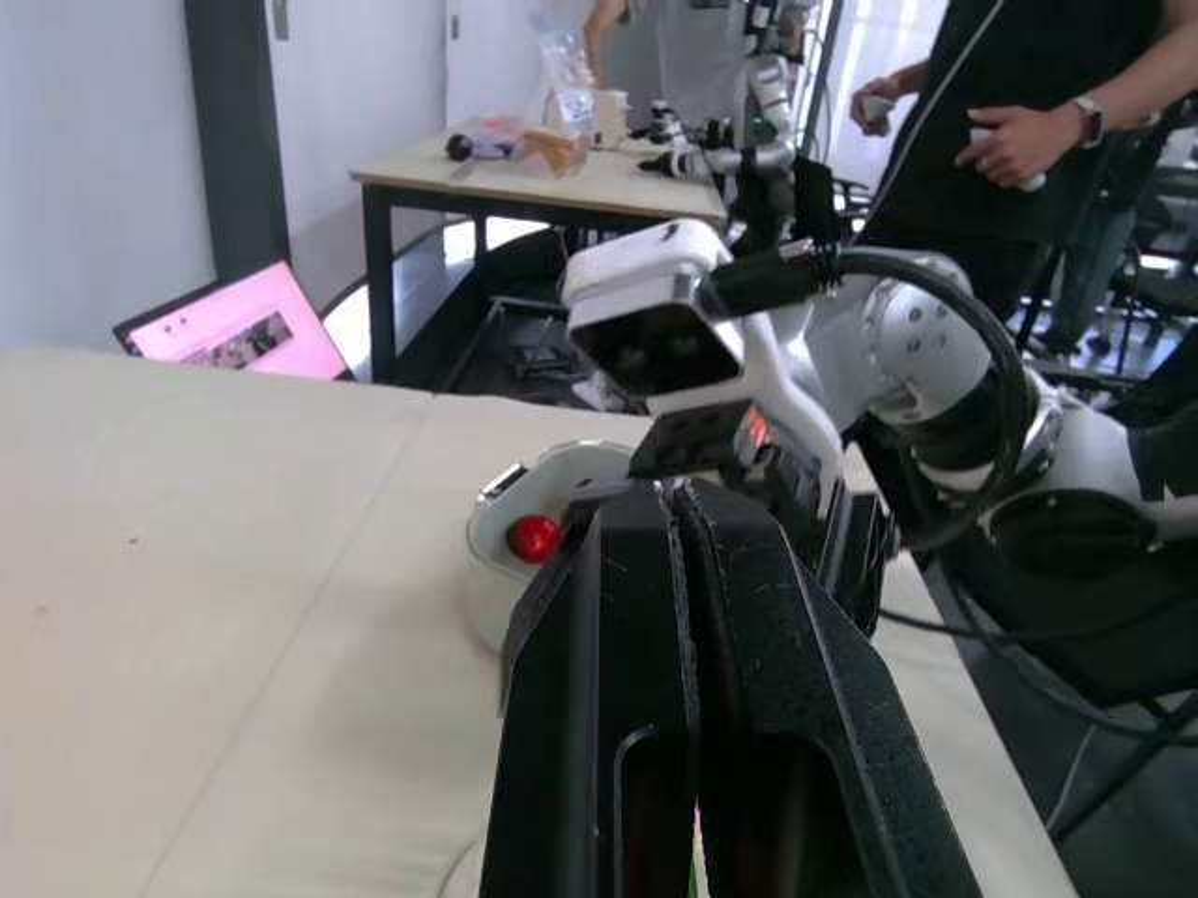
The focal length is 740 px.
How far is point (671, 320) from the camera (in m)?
0.20
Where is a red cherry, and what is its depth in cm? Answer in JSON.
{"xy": [534, 534], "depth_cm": 41.8}
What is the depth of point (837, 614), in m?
0.07
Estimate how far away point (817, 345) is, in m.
0.28
